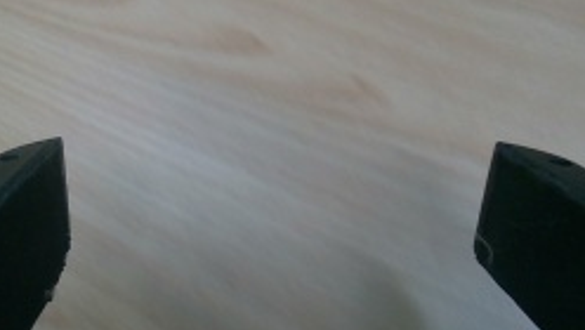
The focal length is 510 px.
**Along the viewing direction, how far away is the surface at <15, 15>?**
Approx. 6.0 inches

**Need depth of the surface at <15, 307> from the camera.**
Approx. 2.8 inches

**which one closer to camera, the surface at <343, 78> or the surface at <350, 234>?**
The surface at <350, 234>

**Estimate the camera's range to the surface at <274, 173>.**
Approx. 5.3 inches

